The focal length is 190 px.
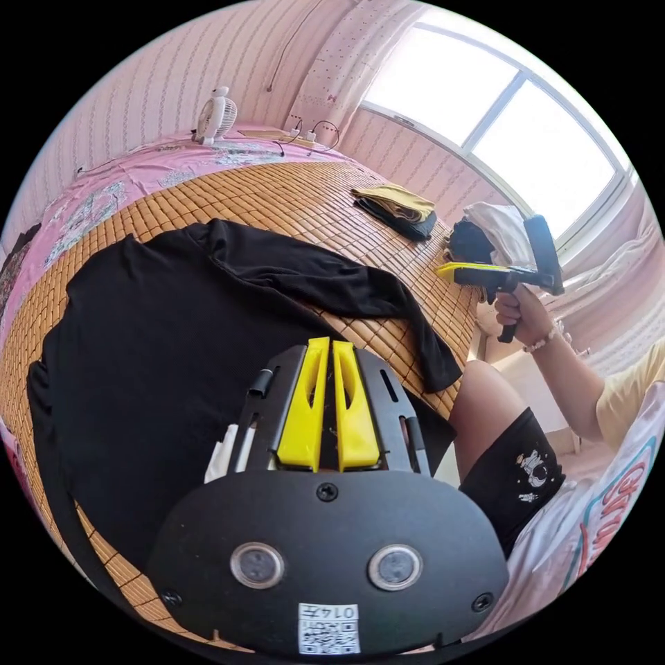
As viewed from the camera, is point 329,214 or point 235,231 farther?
point 329,214

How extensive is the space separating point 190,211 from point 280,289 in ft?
0.958

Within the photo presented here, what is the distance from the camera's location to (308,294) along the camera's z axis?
26.6 centimetres

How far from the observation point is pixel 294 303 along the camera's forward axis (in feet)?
0.801

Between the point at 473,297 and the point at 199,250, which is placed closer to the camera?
the point at 199,250

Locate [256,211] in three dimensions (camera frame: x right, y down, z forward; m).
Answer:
(-0.165, -0.263, 0.336)

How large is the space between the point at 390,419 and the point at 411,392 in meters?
0.207

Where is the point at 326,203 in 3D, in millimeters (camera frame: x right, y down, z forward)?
(-25, -352, 439)

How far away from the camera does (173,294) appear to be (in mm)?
204

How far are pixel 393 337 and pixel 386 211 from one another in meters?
0.412

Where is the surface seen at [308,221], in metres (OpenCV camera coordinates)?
(-0.059, -0.252, 0.375)

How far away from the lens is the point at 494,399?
28.2 centimetres

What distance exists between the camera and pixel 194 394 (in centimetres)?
16.8

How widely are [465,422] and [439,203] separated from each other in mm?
1405

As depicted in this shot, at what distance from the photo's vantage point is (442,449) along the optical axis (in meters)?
0.239

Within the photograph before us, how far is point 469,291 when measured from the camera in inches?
19.43

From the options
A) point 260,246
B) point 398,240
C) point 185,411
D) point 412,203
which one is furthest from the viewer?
point 412,203

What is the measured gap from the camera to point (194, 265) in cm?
23.1

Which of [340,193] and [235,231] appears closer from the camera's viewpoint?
[235,231]

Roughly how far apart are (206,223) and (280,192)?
224 mm

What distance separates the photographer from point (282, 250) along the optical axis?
299 millimetres

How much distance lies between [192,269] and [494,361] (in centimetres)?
172.4

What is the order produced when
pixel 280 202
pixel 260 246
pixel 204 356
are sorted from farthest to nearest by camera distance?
1. pixel 280 202
2. pixel 260 246
3. pixel 204 356
